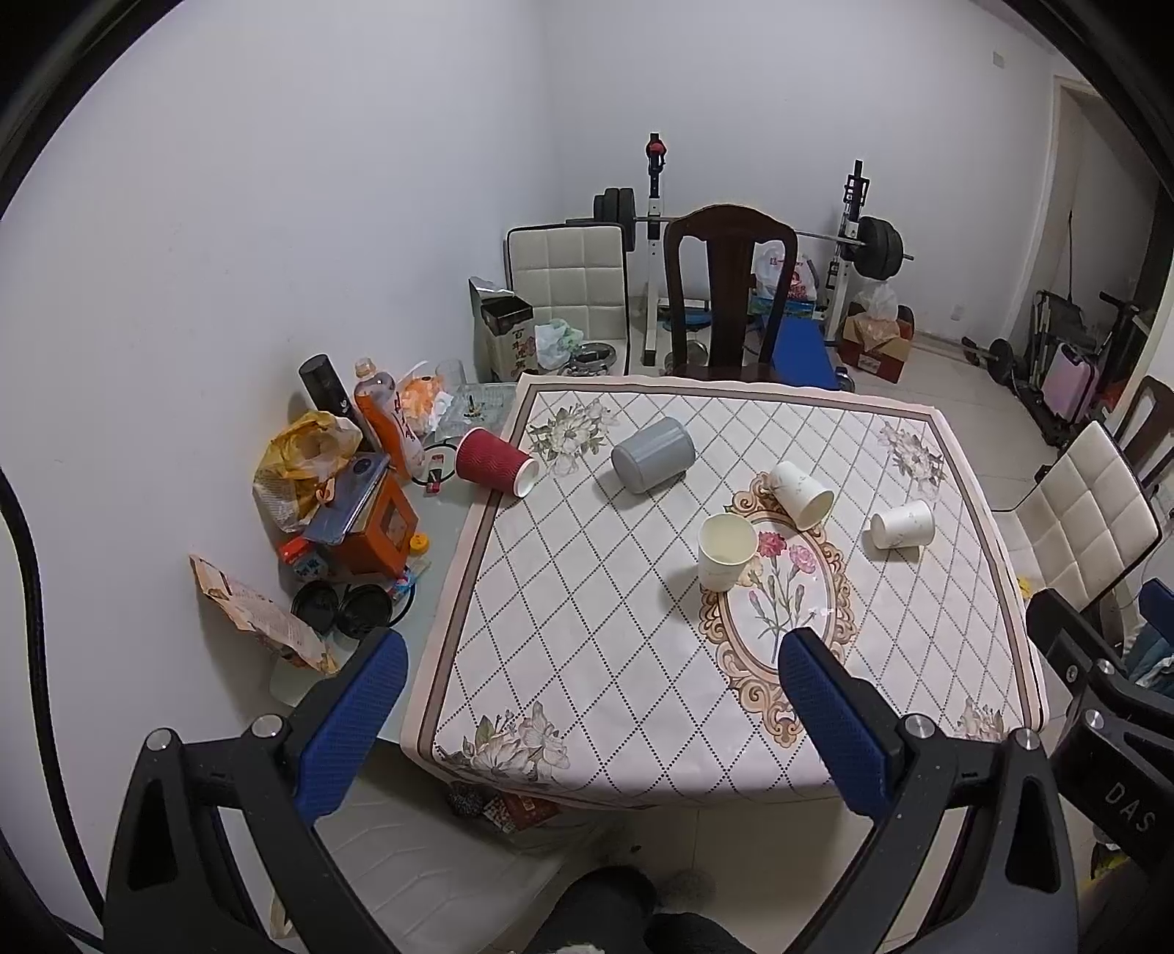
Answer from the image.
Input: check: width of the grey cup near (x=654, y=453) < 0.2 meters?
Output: yep
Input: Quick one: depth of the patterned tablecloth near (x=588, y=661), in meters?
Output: 0.514 meters
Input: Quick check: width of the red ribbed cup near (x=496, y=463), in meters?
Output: 0.074 meters
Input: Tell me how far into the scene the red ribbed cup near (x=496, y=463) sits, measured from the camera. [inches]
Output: 25.5 inches
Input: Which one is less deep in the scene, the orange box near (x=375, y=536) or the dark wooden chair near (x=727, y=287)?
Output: the orange box
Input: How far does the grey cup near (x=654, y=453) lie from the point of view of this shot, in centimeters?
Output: 62.5 centimeters
